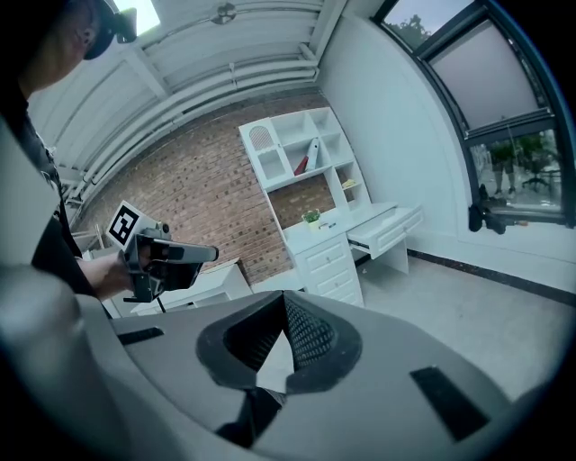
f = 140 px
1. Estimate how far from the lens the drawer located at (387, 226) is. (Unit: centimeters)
About 69.8 cm
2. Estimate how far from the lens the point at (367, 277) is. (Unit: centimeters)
About 135.5 cm
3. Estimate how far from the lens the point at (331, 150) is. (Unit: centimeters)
About 144.0 cm
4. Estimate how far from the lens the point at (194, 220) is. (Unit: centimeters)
About 137.9 cm
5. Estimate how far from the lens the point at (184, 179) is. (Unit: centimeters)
About 132.0 cm
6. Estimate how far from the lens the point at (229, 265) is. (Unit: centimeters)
About 127.2 cm
